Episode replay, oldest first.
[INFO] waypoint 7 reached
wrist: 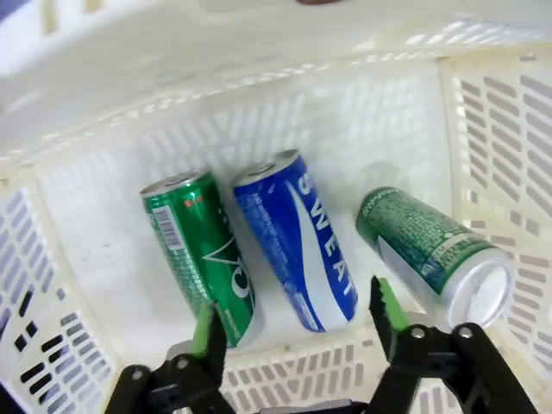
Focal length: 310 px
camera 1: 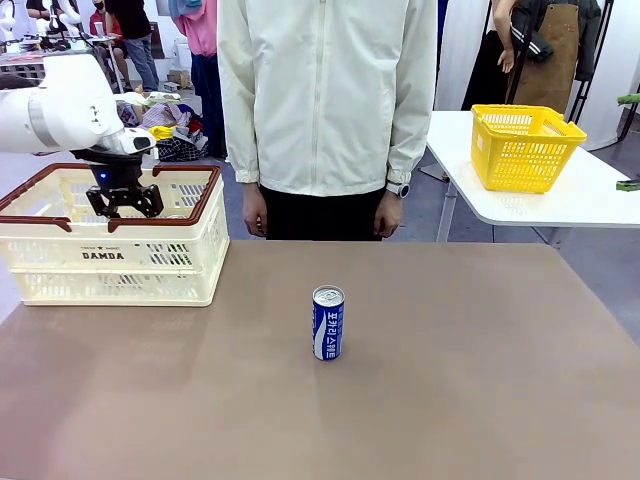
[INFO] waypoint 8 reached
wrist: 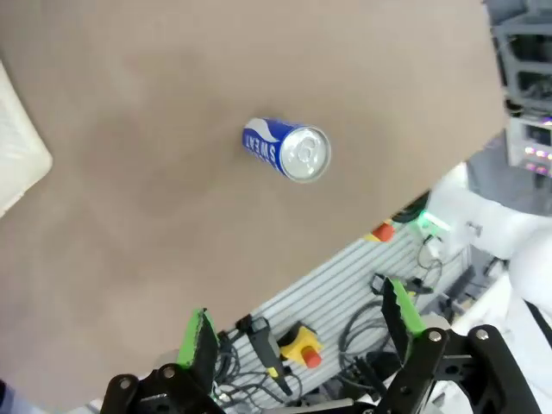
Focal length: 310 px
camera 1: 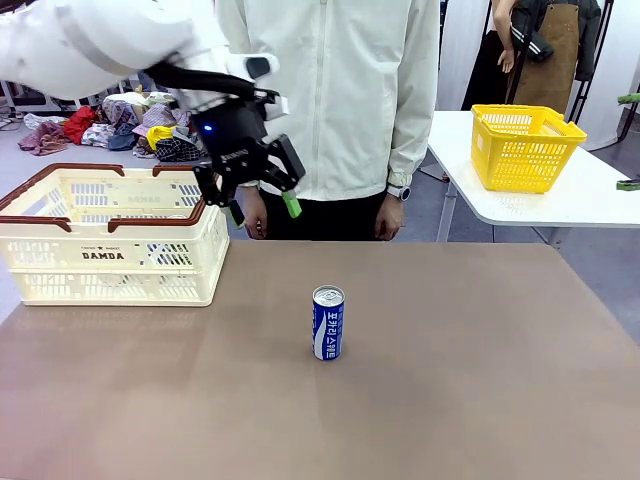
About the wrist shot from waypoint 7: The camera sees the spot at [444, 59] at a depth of 20.3 cm.
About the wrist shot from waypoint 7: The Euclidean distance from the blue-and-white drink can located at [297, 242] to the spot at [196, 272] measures 7.1 cm.
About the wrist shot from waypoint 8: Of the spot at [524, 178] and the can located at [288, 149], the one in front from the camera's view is the can located at [288, 149].
